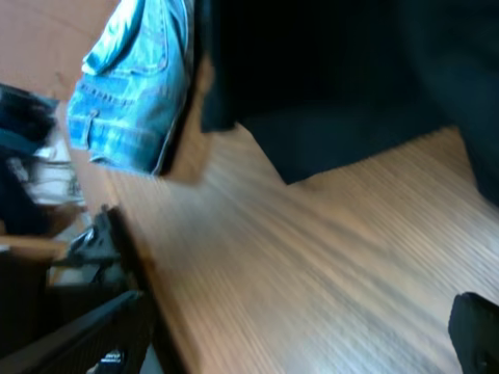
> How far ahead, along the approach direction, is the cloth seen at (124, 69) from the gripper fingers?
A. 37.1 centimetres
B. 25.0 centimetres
A
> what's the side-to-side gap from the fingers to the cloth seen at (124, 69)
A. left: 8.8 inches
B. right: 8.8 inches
A
